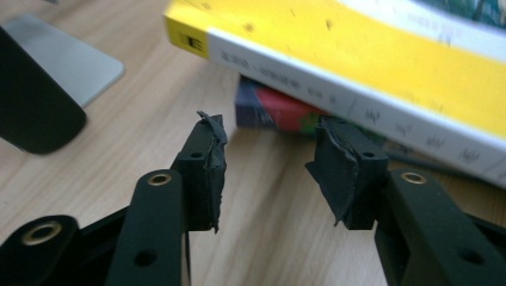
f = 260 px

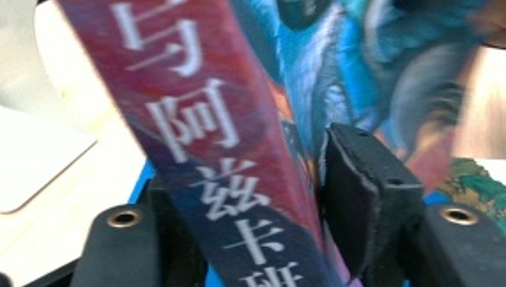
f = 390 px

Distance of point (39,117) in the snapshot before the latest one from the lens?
Approximately 5.4 inches

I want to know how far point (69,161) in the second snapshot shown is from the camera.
Approximately 11.0 inches

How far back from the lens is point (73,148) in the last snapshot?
Approximately 11.5 inches

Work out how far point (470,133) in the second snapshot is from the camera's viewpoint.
Approximately 12.0 inches

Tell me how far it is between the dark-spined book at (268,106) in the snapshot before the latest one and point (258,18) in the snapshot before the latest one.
Approximately 1.3 inches

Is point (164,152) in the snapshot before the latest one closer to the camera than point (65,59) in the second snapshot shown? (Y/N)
Y

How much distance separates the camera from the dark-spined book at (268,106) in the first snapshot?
Approximately 3.9 inches

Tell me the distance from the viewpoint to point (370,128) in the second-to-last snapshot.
Approximately 3.4 inches

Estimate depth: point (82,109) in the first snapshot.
Approximately 6.7 inches

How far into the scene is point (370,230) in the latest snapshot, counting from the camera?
Approximately 2.9 inches

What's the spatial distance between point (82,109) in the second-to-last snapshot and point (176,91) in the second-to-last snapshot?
Approximately 2.4 inches

